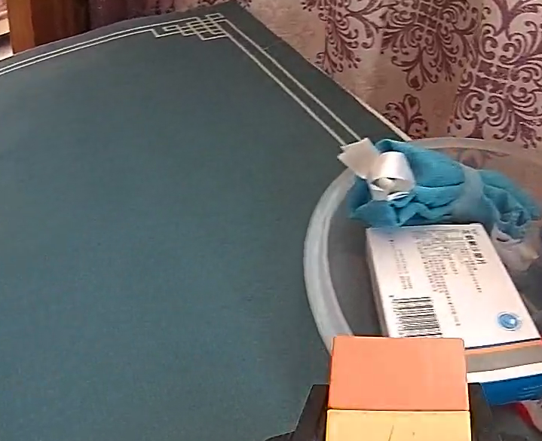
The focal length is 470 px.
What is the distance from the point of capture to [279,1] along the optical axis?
497 millimetres

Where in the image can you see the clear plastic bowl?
(318,266)

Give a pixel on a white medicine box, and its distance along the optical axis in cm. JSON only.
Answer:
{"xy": [451, 304], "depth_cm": 18.2}

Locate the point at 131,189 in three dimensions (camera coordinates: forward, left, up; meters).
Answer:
(0.281, 0.088, 0.020)

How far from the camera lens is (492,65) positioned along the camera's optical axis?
0.854ft

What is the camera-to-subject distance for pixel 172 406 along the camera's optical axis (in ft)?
0.597

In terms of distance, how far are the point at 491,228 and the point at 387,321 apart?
88 mm

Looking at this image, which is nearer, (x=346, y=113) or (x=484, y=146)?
(x=484, y=146)

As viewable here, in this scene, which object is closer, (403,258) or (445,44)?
(403,258)

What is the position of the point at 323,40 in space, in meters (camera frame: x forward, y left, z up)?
(0.525, -0.051, 0.215)

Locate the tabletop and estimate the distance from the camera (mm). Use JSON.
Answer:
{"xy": [96, 213], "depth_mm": 265}

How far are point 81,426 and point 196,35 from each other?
0.394 metres

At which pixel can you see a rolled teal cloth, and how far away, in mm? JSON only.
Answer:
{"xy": [435, 191], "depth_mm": 215}

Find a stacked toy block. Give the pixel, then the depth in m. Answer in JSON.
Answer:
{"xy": [398, 410], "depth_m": 0.089}

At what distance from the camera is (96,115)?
0.344 meters

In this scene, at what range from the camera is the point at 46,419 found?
0.175 m

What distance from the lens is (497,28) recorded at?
0.245 metres

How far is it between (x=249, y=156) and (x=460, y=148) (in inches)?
5.34

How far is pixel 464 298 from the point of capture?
0.183 m

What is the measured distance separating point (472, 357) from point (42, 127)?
0.339m

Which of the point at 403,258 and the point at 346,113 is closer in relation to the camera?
the point at 403,258

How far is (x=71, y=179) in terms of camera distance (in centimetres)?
28.9
